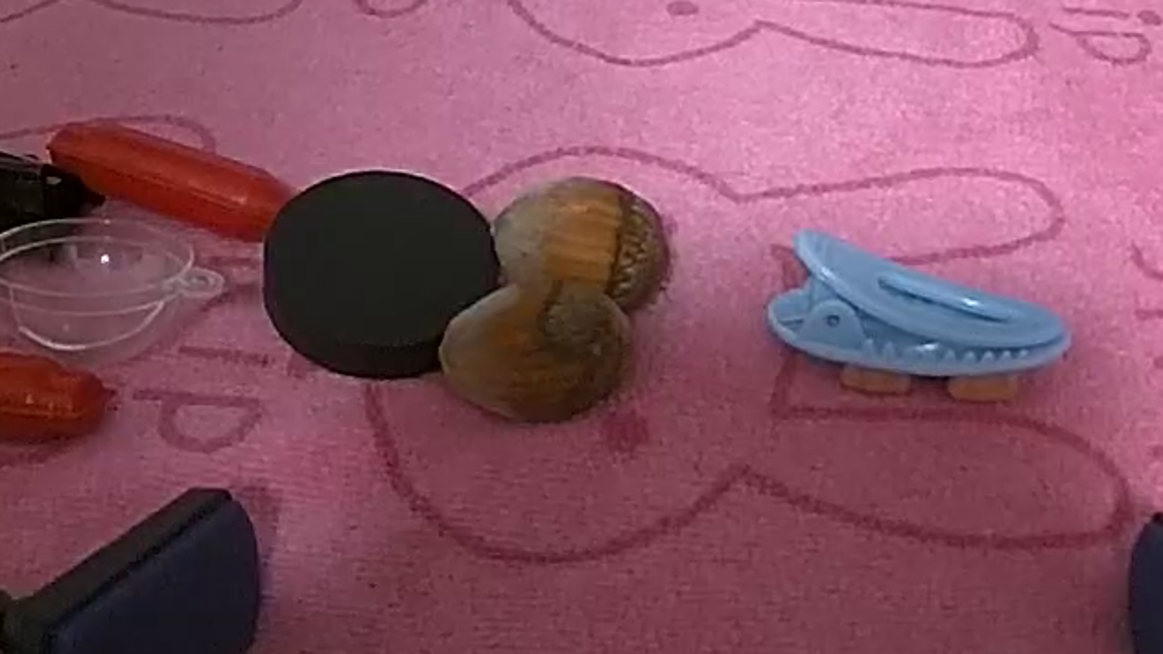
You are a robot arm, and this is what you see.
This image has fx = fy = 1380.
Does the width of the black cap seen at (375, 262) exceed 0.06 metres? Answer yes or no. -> No
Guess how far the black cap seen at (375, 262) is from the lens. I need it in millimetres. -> It's roughly 183 millimetres from the lens.
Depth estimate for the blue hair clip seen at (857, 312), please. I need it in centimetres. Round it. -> The blue hair clip seen at (857, 312) sits about 18 centimetres away.
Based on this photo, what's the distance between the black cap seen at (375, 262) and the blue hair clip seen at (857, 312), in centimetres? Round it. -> roughly 7 centimetres
